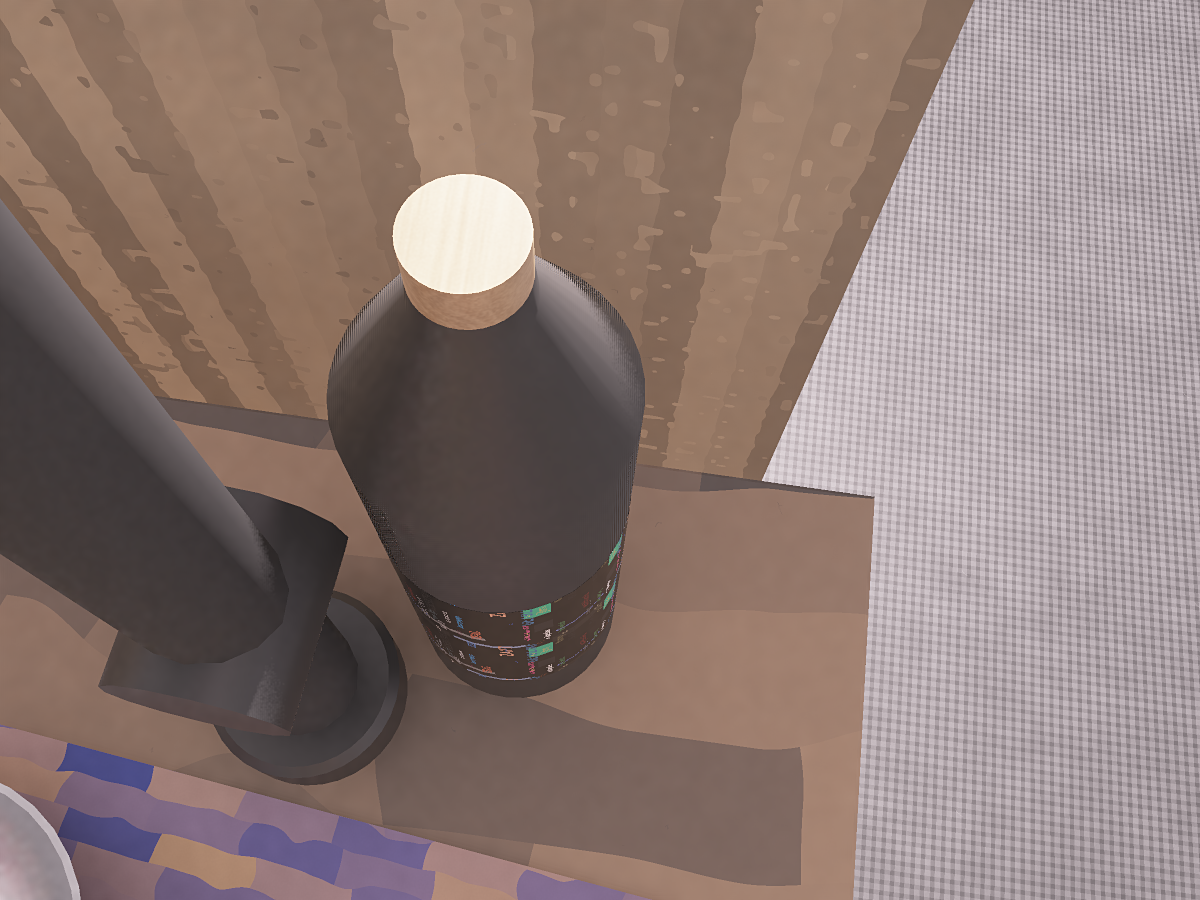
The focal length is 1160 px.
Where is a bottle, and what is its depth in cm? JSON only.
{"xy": [492, 438], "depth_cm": 28.3}
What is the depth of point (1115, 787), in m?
1.43
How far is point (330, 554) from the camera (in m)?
0.38
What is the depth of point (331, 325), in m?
0.95
